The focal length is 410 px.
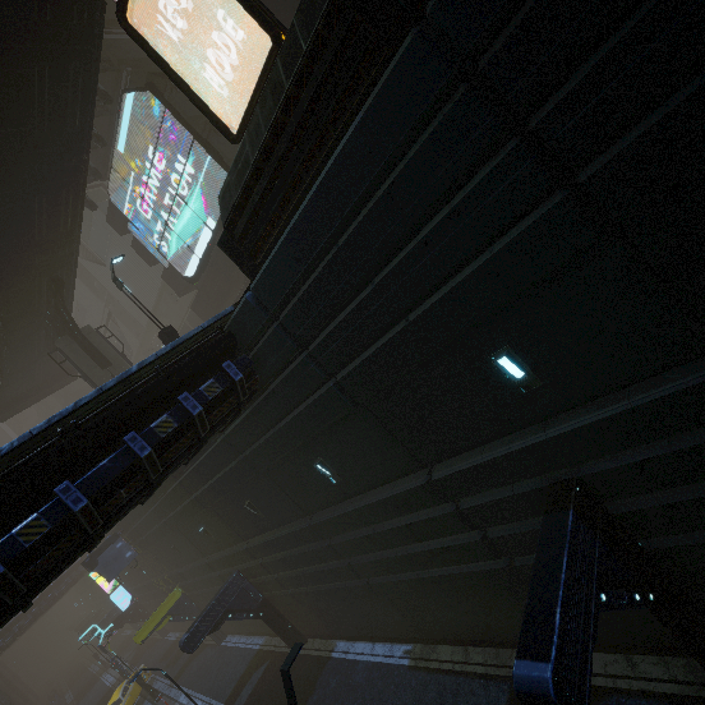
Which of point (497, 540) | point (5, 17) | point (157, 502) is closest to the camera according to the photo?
point (497, 540)

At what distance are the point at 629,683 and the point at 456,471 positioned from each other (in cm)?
586

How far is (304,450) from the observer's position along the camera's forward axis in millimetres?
11903

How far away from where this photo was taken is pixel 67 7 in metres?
12.8

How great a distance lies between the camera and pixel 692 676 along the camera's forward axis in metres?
8.19

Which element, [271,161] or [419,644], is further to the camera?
[419,644]

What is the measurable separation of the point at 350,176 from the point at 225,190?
13.1ft

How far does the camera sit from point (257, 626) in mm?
24532

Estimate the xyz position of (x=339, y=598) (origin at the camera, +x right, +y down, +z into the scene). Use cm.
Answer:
(-51, 940, 1571)

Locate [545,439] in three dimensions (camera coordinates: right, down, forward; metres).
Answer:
(3.48, 1.57, 7.36)

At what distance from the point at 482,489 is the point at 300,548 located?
920 centimetres

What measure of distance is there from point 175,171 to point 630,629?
26661 millimetres

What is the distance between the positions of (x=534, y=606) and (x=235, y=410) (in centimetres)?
748

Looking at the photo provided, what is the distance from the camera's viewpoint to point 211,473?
51.1 ft

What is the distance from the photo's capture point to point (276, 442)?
12042mm

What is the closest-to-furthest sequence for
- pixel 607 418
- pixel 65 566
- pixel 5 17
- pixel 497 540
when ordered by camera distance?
pixel 607 418, pixel 65 566, pixel 497 540, pixel 5 17

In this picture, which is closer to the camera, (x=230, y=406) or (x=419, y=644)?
(x=230, y=406)

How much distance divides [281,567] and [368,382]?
12086 millimetres

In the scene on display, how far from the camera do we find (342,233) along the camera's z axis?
24.5ft

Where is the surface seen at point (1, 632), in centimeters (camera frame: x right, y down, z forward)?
(-3382, 2705, 3970)

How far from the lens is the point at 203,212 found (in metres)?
23.4

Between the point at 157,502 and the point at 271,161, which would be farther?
the point at 157,502

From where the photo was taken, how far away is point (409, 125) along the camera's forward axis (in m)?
5.75
